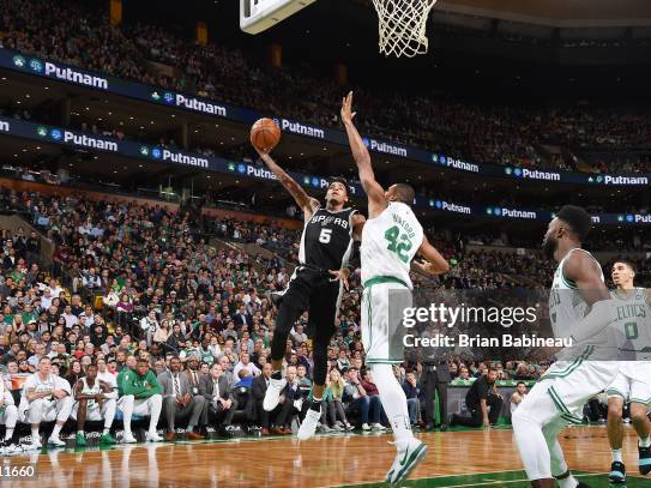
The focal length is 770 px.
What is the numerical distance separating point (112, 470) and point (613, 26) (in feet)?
136

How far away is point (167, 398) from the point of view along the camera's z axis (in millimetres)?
12576

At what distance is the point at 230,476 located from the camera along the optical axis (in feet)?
22.6

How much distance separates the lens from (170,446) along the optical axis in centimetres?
1061

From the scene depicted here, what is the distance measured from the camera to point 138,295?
1892 centimetres

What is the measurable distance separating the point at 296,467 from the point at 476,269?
2972 centimetres

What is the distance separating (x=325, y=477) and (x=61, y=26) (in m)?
25.9

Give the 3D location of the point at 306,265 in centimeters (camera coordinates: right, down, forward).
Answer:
(-18, 20, 725)

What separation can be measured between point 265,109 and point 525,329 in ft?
45.6

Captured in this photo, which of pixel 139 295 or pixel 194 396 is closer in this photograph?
pixel 194 396

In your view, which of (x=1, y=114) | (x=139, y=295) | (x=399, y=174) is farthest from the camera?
(x=399, y=174)

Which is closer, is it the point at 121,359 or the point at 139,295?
the point at 121,359

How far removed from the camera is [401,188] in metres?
6.11

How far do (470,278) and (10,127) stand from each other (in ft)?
64.2

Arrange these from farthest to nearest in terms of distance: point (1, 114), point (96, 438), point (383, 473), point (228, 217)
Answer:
point (228, 217) > point (1, 114) > point (96, 438) > point (383, 473)

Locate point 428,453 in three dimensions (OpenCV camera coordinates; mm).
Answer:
(1263, 2569, 9396)

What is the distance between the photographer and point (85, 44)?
28481 mm

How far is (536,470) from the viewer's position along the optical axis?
4.27 meters

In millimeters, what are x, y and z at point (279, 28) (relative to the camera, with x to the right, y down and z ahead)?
(-2149, -10176, 36148)

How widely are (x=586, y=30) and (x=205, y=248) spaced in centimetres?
2780

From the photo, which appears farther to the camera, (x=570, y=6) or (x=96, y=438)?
(x=570, y=6)

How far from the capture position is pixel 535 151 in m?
43.5

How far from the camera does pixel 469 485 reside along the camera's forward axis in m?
6.27
